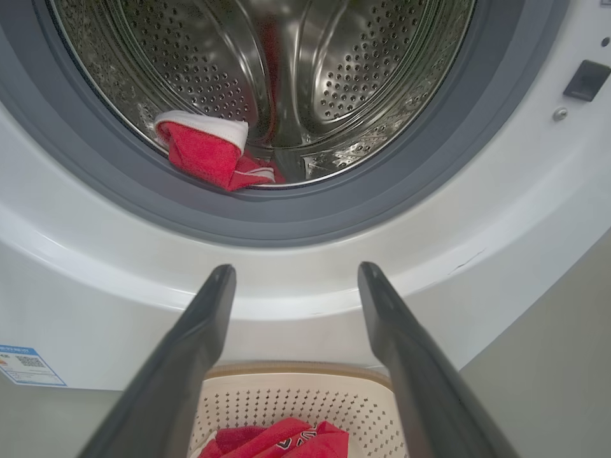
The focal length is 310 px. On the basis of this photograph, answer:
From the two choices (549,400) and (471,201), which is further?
(549,400)

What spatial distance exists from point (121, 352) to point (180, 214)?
214 mm

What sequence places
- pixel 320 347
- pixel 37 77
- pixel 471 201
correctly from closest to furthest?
pixel 37 77 < pixel 471 201 < pixel 320 347

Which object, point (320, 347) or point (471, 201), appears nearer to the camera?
point (471, 201)

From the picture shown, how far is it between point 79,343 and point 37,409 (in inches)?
6.28

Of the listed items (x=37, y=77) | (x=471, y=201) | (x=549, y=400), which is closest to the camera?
(x=37, y=77)

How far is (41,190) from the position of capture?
0.212m

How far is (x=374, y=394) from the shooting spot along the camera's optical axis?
377mm

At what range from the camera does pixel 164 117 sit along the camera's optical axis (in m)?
0.267

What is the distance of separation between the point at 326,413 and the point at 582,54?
1.467ft

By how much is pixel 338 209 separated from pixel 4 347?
412 mm

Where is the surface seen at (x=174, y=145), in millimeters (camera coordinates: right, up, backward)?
(-115, 72, -268)

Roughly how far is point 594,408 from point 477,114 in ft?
2.064

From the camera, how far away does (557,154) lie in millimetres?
218

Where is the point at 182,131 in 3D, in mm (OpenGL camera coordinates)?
(-107, 84, -265)

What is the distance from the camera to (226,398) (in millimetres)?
377

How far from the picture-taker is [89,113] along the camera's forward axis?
21.4 centimetres

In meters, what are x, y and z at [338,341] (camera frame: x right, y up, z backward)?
(0.036, -0.127, -0.352)

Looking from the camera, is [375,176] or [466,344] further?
[466,344]

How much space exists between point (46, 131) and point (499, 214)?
1.062ft

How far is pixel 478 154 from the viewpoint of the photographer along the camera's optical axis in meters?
0.221

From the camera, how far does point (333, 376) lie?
37.2cm

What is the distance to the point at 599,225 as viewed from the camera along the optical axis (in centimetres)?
24.7
